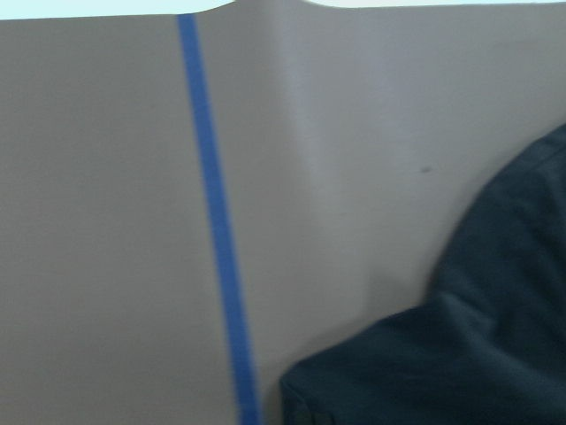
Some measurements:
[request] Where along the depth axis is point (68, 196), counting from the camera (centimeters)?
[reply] 20.9 cm.
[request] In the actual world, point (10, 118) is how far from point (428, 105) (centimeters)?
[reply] 25.5 cm.
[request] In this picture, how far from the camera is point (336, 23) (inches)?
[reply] 11.4 in.
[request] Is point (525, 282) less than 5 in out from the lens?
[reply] No.
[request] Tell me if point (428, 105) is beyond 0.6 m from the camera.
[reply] No.
